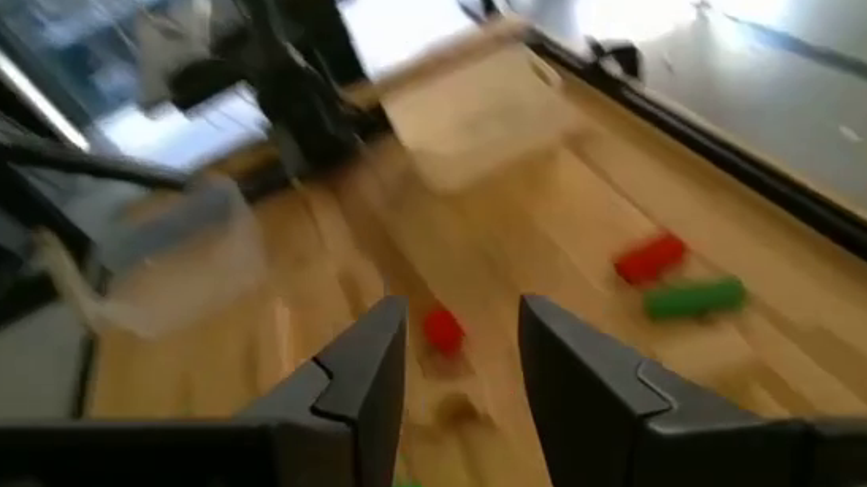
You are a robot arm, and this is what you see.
The sideways correction needed to align the end effector with the red block located at [639, 265] is 19 cm to the right.
For alignment with the rounded green block located at [691, 299], the direction of travel is right.
The distance from the camera to the rounded green block located at [691, 299] is 42 cm.
